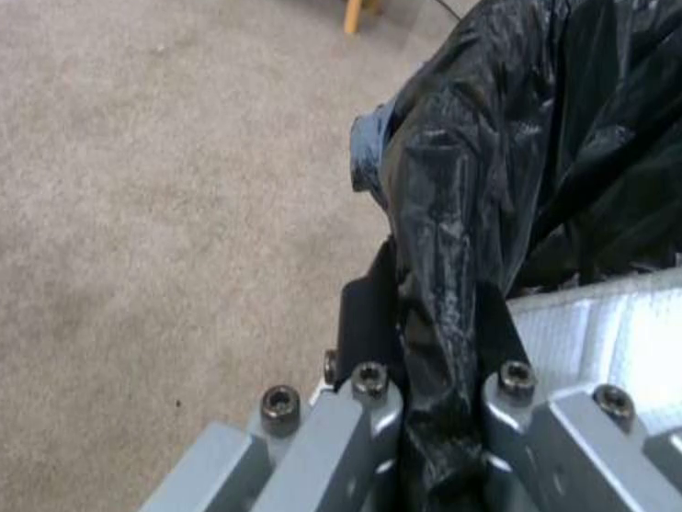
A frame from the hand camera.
Let me know the depth of the surface at (260, 79). [millimetres] Digits only. 937
Could you estimate how far the surface at (19, 51) is from the camera (millimetres)? Digits only. 817
Camera distance of the surface at (187, 348) (millimetres)? Digits only. 540
